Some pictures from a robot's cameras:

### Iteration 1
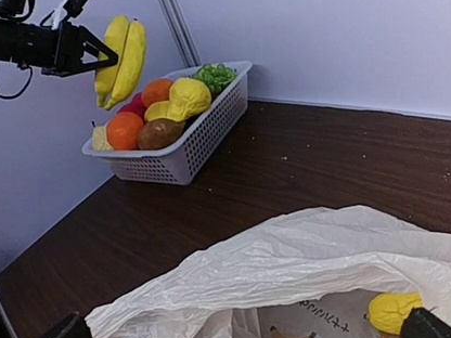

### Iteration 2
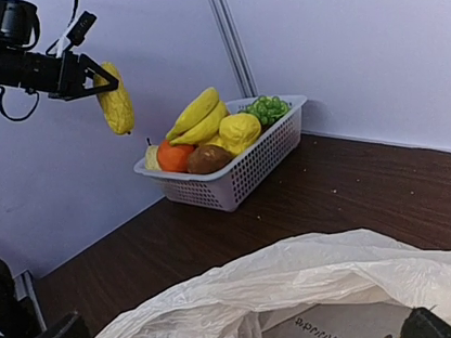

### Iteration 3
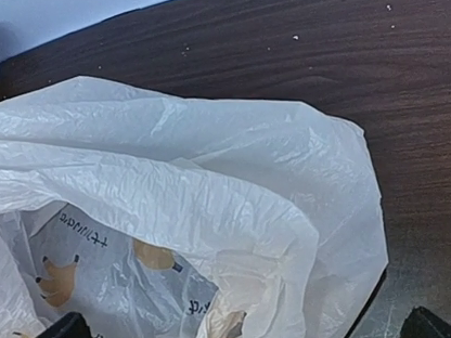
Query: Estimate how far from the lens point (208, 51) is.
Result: 41.5 cm.
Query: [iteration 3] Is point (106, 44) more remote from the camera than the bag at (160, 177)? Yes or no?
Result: Yes.
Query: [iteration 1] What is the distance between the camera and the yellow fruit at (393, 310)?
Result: 31.0 cm.
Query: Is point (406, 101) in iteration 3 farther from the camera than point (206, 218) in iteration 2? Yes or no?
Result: No.
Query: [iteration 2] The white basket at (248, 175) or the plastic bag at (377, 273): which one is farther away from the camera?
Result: The white basket.
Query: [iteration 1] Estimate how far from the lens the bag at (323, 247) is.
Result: 26.2 cm.
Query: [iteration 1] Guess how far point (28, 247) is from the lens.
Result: 73.8 cm.
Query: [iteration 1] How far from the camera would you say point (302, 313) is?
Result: 38.7 cm.
